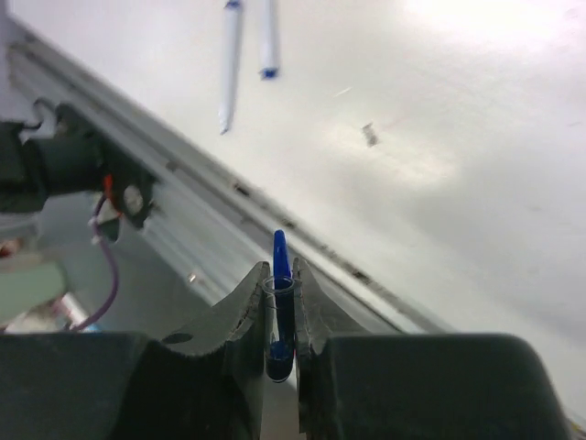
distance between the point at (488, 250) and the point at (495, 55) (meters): 0.08
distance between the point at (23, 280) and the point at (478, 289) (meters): 0.64
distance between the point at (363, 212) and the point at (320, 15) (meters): 0.11
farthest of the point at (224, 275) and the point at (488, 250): point at (224, 275)
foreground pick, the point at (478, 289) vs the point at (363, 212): point at (478, 289)
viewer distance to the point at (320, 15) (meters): 0.19
